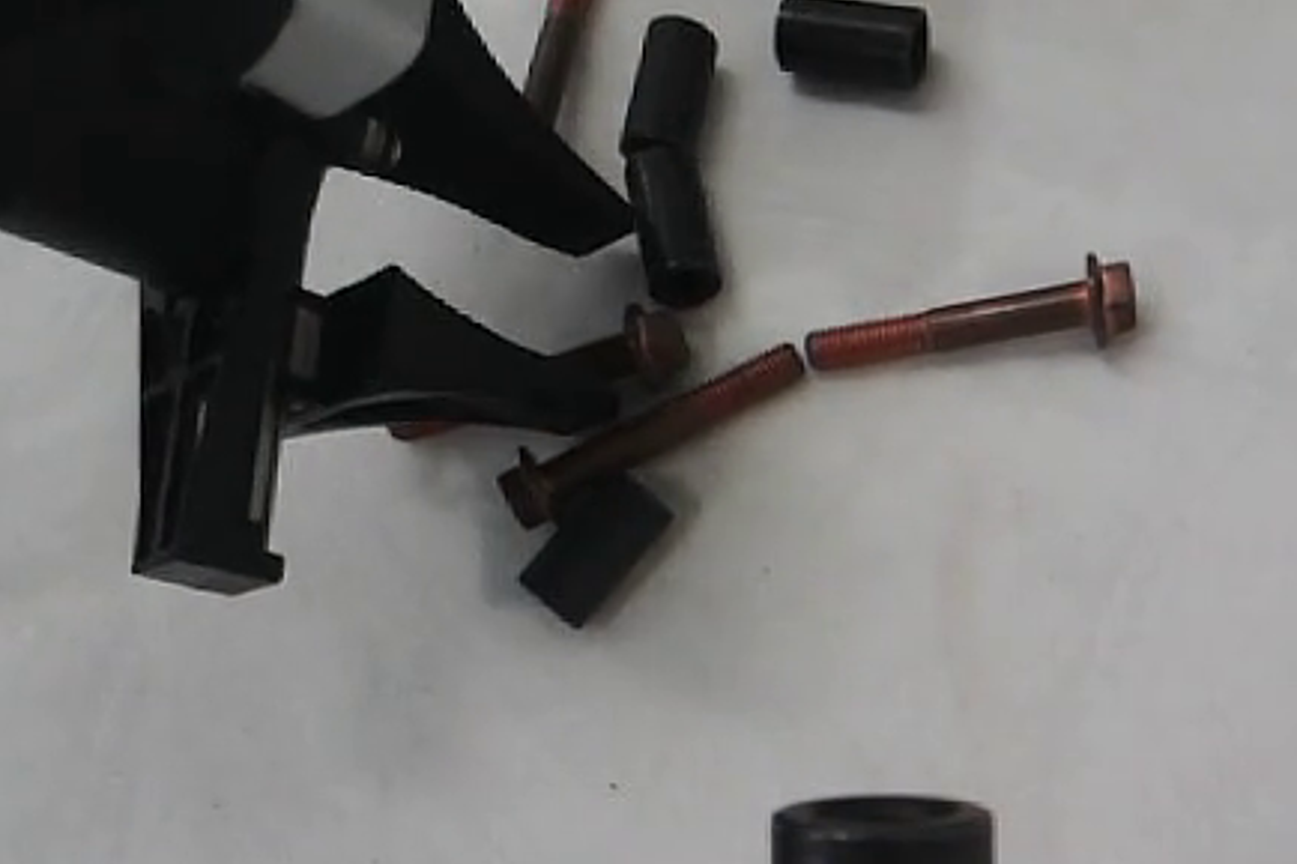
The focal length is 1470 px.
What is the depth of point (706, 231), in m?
0.328
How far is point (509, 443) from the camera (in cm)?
33.4
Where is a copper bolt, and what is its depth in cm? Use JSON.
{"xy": [1101, 303], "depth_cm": 30.3}
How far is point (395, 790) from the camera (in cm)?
31.9
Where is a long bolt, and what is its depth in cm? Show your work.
Pixel: (536, 491)
Edges: (508, 502), (790, 347)
Size in the image = sqrt((790 - 508)^2 + (502 - 347)^2) = 322 px
Real size ≈ 6.9 cm
Distance from the camera = focal length * real size / size in the image = 1470 * 6.9 / 322 = 31.5 cm
